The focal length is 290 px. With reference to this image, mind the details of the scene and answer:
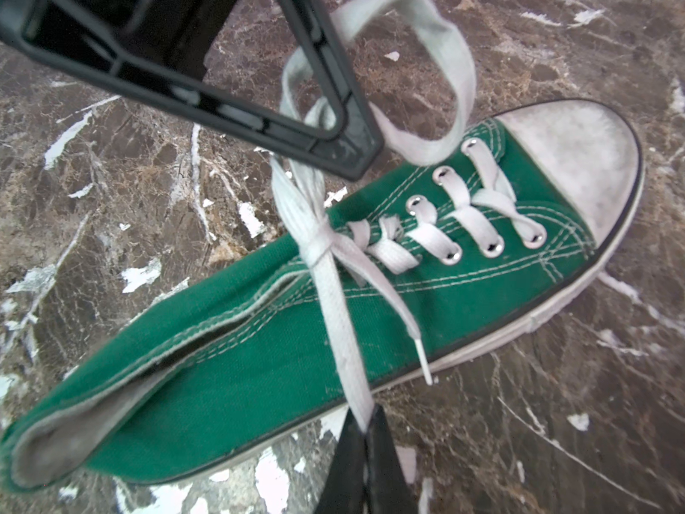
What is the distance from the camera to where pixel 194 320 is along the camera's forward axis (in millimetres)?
118

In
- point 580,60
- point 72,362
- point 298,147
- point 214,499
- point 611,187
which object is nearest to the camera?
point 298,147

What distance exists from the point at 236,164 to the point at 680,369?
0.831 ft

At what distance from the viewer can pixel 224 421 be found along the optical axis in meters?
0.111

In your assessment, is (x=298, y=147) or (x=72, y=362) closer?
(x=298, y=147)

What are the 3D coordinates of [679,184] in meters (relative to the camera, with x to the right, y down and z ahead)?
(0.186, -0.038, 0.144)

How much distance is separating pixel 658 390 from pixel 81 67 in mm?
221

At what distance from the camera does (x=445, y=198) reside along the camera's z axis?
0.391ft

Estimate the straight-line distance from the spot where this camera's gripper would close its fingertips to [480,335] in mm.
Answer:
57

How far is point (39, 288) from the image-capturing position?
0.597 feet

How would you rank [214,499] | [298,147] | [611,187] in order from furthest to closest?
[214,499] > [611,187] > [298,147]

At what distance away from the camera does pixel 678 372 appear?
0.116 meters

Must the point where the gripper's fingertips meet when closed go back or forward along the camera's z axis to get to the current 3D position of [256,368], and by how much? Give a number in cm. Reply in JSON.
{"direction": "forward", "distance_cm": 2.0}

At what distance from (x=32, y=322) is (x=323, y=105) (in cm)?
20.4

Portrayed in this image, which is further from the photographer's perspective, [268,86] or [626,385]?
[268,86]

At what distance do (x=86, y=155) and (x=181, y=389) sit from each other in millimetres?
190

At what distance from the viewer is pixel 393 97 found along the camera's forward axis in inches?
7.64

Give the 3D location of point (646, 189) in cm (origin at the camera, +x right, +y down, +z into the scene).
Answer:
(16.8, -3.5, 14.6)

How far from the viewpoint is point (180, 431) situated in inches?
4.41

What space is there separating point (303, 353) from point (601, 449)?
0.426 ft

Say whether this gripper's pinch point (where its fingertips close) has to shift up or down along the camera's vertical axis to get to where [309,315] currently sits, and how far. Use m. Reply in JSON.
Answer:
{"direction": "up", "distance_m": 0.029}

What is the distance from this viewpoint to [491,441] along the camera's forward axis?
120 mm

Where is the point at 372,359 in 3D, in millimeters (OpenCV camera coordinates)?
(12, 37, 112)

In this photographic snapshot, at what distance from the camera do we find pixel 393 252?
0.379 feet

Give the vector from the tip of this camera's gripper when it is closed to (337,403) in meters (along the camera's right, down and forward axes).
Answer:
(-0.008, 0.001, 0.016)

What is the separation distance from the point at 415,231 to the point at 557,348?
8.7 cm

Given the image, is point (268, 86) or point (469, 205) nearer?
point (469, 205)
